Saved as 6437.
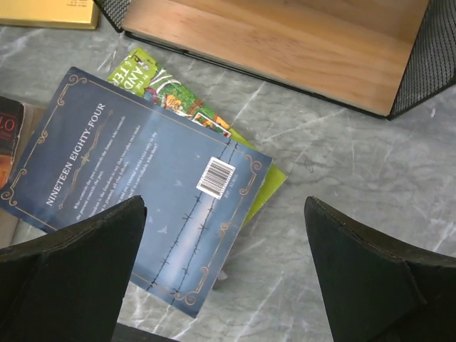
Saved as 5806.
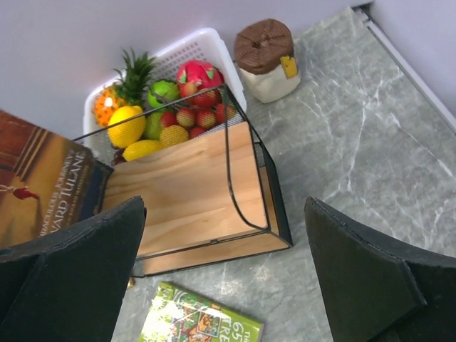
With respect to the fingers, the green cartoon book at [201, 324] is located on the left.
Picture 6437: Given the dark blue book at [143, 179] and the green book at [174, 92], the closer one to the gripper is the dark blue book.
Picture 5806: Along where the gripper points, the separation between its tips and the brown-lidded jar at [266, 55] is 39.0 centimetres.
